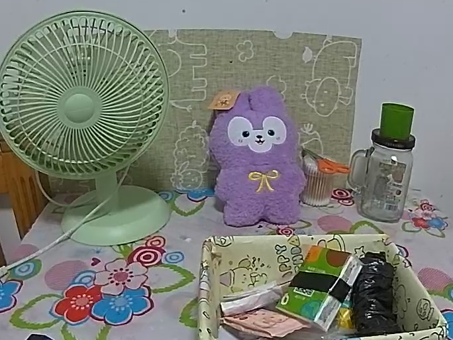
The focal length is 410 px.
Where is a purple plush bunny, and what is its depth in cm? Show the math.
Pixel: (253, 140)
Edge pixels: (218, 162), (297, 152)
Span in the image = √((297 − 218)² + (162 − 152)²) = 80 px
Real span ≈ 12.5 cm
Distance from the camera = focal length × real span / span in the image = 410 × 12.5 / 80 = 64.1 cm
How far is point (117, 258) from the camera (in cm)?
54.4
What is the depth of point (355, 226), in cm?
62.5
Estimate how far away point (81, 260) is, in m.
0.539
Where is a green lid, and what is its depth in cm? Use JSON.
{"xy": [397, 118], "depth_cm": 57.0}
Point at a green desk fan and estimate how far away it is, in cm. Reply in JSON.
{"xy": [81, 89], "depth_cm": 42.3}
